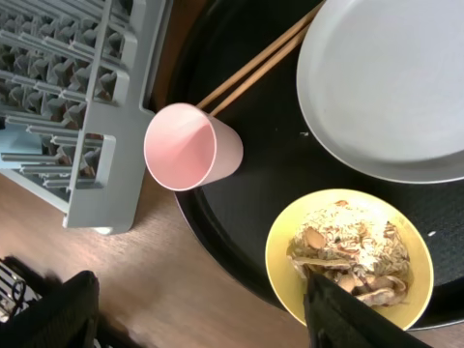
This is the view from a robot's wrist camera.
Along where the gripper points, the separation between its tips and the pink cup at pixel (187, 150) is 22.5cm.
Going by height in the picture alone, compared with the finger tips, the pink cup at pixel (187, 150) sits higher.
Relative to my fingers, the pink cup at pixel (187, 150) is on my left.
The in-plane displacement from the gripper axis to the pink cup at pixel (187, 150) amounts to 1.4cm left and 3.9cm down.
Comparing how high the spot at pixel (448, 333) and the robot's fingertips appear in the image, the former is lower.
